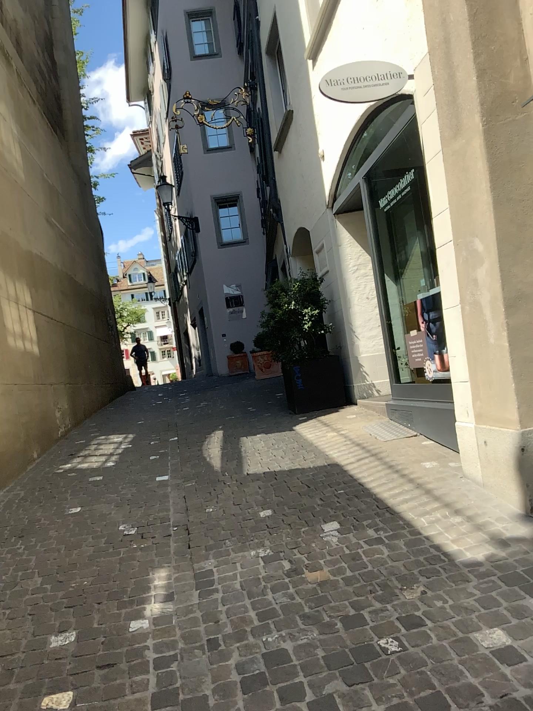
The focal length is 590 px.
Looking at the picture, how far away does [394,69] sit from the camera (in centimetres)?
408

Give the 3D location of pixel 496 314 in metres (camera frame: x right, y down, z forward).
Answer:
(1.24, -0.21, 3.20)

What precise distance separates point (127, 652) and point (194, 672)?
13.5 inches

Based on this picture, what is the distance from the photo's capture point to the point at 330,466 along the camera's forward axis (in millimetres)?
4465

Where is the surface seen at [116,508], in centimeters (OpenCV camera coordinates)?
(-107, 110, 423)

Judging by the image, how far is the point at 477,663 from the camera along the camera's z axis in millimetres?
2066

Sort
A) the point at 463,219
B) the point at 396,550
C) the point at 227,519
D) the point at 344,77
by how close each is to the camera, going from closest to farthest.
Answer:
1. the point at 396,550
2. the point at 463,219
3. the point at 227,519
4. the point at 344,77

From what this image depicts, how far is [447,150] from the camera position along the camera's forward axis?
351cm

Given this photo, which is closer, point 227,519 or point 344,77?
point 227,519

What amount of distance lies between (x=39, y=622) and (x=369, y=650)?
59.6 inches

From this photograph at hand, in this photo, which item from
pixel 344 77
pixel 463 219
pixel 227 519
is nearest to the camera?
pixel 463 219

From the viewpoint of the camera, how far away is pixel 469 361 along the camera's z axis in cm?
350

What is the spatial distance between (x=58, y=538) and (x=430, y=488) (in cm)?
237

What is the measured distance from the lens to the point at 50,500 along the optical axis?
4.56 meters

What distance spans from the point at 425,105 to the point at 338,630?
3161 millimetres

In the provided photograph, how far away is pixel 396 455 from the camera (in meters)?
4.52

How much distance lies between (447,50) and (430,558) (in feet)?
9.31

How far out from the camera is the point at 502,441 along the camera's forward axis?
10.8 ft

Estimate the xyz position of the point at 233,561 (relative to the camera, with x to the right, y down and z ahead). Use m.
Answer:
(-0.18, 1.10, 3.15)

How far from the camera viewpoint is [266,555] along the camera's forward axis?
315cm

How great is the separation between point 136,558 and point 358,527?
49.6 inches

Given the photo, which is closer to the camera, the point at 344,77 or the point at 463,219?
the point at 463,219
